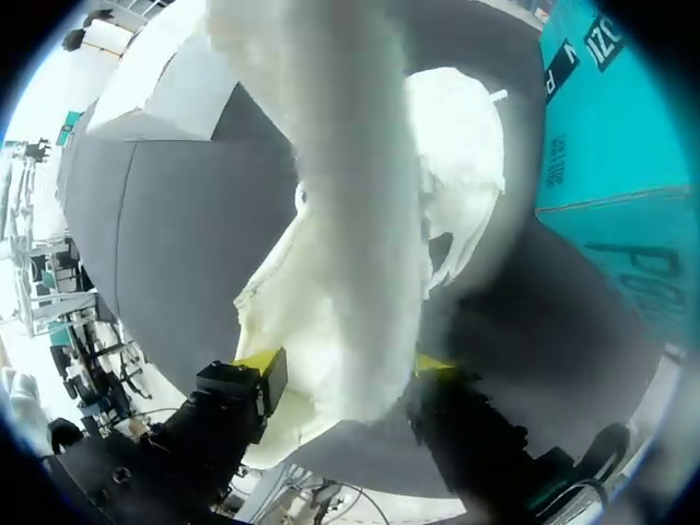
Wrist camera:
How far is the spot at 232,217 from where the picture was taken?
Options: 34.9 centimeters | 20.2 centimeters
20.2 centimeters
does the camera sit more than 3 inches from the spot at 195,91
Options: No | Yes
Yes
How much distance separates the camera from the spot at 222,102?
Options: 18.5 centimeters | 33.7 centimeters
18.5 centimeters
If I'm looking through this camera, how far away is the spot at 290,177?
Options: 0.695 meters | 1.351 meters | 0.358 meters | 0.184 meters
0.184 meters
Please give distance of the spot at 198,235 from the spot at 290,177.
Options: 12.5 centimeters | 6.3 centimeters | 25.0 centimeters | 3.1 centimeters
12.5 centimeters
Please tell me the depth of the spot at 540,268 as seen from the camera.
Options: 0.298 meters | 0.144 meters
0.144 meters
